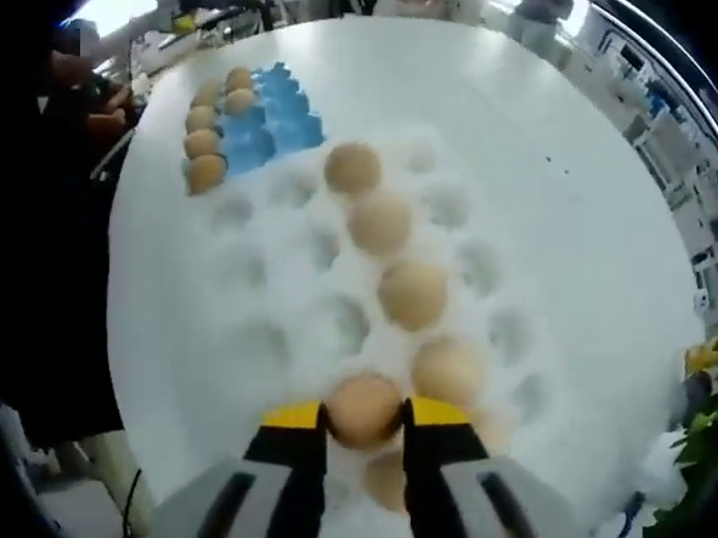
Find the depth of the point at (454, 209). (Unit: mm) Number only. 182
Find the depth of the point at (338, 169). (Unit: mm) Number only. 175
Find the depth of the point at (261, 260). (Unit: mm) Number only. 164
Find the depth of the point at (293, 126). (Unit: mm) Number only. 213
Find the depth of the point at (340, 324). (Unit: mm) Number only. 149
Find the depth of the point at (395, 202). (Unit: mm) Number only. 162
